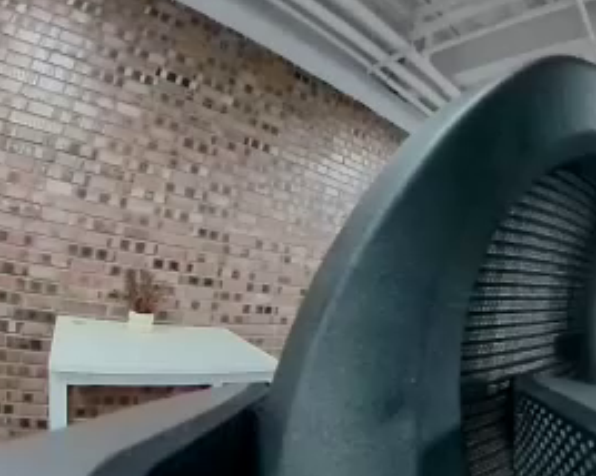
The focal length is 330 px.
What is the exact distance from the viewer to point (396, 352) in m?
0.061

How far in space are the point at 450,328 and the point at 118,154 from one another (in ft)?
7.081

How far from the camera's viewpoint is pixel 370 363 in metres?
0.060

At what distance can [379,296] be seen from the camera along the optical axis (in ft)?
0.197

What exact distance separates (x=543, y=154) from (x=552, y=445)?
70 millimetres

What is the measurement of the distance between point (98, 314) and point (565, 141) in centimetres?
214.7

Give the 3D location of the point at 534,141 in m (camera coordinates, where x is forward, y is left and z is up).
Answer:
(0.067, -0.057, 0.024)

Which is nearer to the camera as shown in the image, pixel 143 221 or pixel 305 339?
pixel 305 339

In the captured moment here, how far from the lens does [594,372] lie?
0.098 meters

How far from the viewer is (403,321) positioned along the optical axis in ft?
0.201

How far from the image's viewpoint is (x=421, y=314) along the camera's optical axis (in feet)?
0.205

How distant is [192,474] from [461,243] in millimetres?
68

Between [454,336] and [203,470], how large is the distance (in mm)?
57

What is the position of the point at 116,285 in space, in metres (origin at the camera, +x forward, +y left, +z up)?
(1.855, 1.038, -0.270)

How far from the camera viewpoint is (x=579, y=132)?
7.2 cm

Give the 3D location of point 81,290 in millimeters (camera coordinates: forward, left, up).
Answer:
(1745, 1200, -285)

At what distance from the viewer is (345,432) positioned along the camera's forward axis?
0.058 metres

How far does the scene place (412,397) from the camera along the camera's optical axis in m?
0.062

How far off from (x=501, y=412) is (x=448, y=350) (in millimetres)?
45

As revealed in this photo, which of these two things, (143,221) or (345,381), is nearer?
(345,381)
